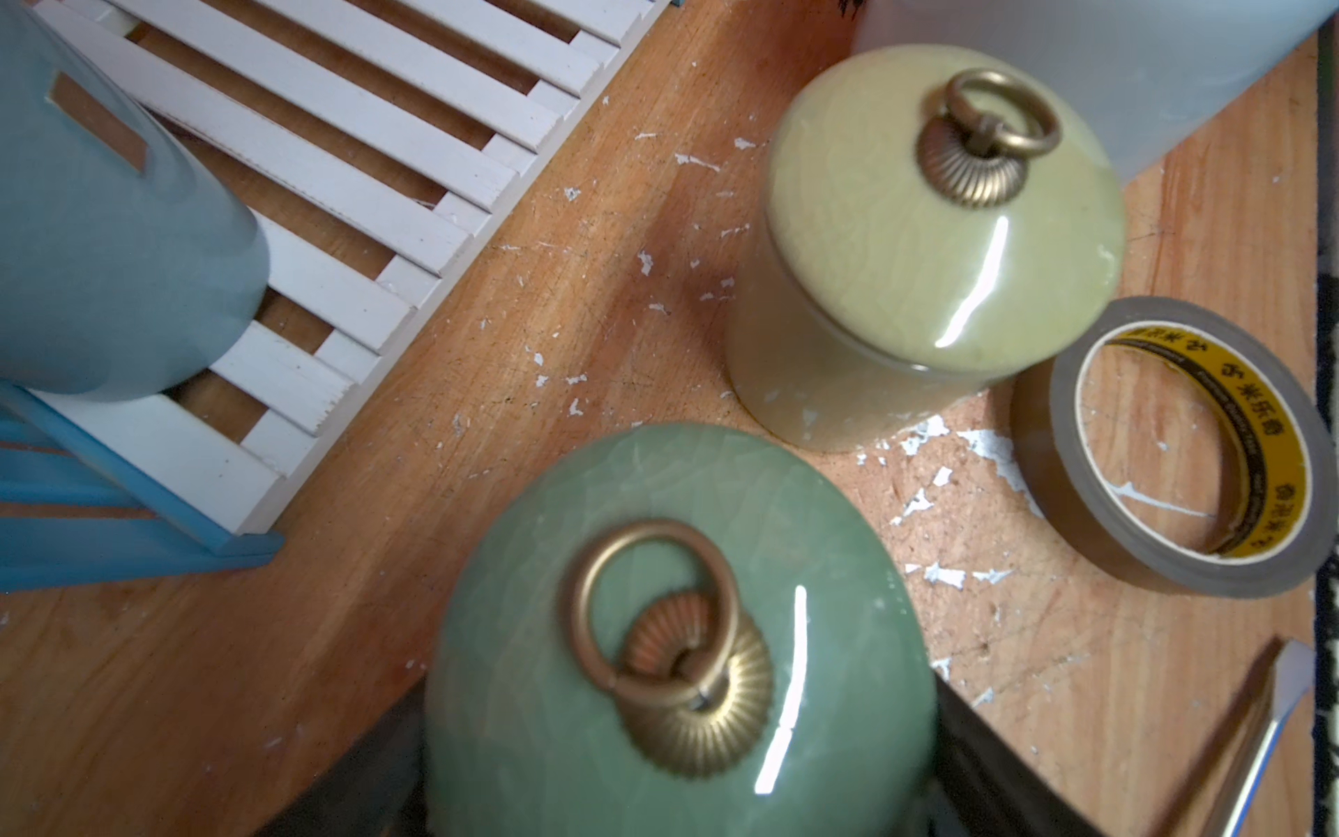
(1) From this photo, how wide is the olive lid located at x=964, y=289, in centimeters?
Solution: 7.7 centimeters
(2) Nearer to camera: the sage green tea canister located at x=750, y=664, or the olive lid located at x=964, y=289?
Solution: The sage green tea canister
